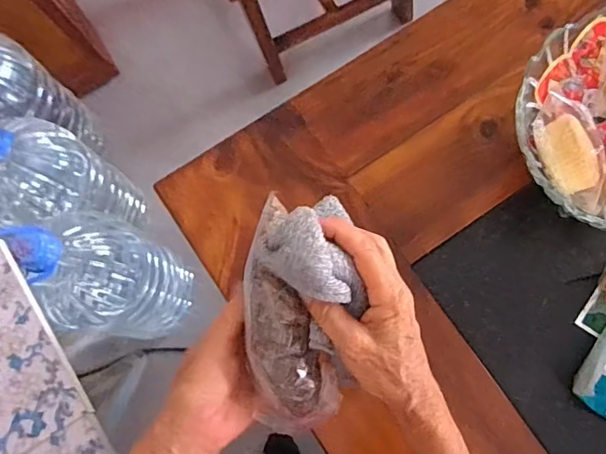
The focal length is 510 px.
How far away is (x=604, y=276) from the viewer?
0.507 m

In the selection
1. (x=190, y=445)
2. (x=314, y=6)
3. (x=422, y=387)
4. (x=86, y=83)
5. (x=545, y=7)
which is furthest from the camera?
(x=86, y=83)

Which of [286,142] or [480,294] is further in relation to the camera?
[286,142]

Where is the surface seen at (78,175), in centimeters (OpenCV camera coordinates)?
(-43.7, -9.4, 114.8)

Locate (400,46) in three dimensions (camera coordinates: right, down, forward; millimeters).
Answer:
(125, -216, 632)

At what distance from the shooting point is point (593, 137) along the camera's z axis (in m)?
0.420

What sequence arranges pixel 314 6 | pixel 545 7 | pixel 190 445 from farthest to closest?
pixel 314 6 > pixel 545 7 > pixel 190 445

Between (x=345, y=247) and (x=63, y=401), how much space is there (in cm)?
59.3

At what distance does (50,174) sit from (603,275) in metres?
1.038

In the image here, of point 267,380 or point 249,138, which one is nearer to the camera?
point 267,380

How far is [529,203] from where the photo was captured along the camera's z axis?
0.554 metres

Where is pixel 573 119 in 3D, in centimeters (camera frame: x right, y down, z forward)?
(23.7, -9.3, 42.0)

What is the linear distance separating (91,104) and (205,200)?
1.053 meters

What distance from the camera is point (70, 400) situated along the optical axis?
0.753m

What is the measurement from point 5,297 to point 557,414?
0.769 meters

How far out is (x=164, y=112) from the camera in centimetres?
151.8

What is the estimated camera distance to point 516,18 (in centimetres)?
61.3

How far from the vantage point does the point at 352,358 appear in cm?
33.0

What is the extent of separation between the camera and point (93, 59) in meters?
1.458

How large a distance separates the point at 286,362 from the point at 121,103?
4.394ft

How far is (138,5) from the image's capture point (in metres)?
1.605

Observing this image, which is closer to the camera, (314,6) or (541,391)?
(541,391)

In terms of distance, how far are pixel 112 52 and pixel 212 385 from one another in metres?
1.426
